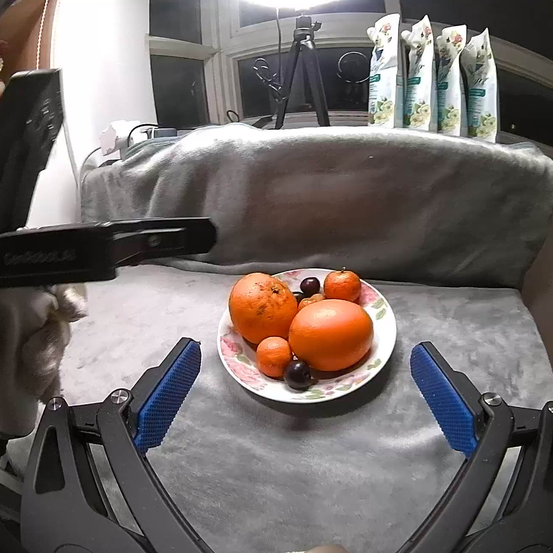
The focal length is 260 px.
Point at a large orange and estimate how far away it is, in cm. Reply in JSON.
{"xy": [331, 333], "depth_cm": 20.5}
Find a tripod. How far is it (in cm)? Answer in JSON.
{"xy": [307, 47], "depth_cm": 28.5}
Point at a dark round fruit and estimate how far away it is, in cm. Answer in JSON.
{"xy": [298, 373], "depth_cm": 20.1}
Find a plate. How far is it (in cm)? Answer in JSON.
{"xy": [237, 354], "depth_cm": 23.9}
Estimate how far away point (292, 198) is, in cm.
31.1
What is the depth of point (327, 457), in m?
0.164
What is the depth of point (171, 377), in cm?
8.3
